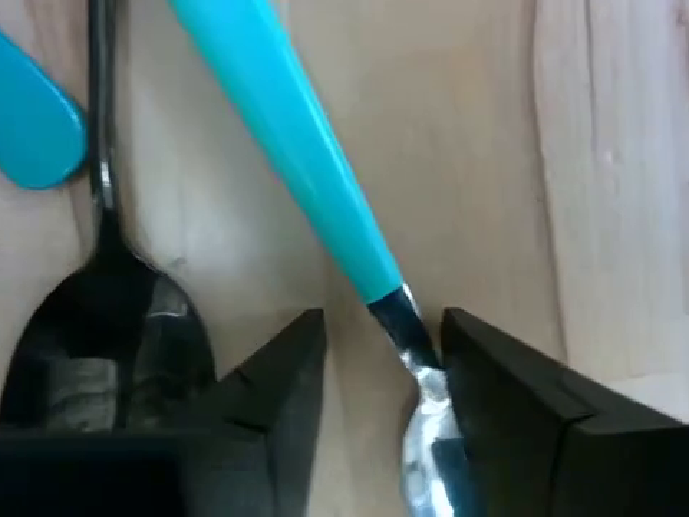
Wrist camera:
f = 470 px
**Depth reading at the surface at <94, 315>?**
about 10 centimetres

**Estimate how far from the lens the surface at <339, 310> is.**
about 11 centimetres

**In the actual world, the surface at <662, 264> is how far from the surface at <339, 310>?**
about 8 centimetres

